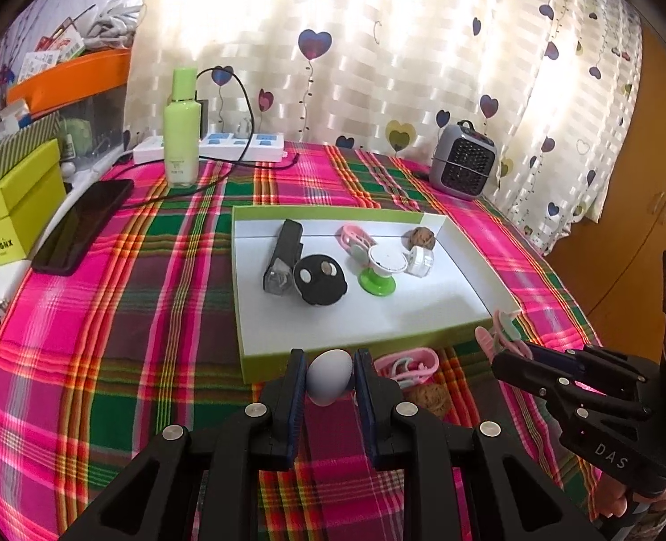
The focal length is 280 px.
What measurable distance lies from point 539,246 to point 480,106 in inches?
22.34

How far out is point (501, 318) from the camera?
14.4 centimetres

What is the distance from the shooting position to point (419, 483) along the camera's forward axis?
0.05 m

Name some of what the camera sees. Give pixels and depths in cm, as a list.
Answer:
- white-and-green suction stand (381, 269): 21.5 cm
- pale grey egg (330, 376): 10.3 cm
- black torch-like case (283, 258): 20.0 cm
- black disc (321, 280): 20.8 cm

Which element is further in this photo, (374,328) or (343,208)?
(343,208)

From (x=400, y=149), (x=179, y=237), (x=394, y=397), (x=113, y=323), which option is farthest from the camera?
(x=400, y=149)

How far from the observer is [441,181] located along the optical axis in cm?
44.9

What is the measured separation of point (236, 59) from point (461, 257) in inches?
20.79

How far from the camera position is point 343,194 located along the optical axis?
35.7 cm

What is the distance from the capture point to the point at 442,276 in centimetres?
27.3

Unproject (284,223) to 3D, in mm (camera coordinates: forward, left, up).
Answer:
(233, 42, 41)

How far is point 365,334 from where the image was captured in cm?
20.0

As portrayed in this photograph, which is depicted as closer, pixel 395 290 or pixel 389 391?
pixel 389 391

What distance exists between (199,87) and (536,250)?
2.378 ft

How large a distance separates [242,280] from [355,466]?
0.16 metres

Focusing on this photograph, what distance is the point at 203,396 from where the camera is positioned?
0.14 meters

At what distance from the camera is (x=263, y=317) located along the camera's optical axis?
191 mm

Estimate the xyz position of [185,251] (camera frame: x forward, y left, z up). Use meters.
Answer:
(0.222, 0.133, 0.019)
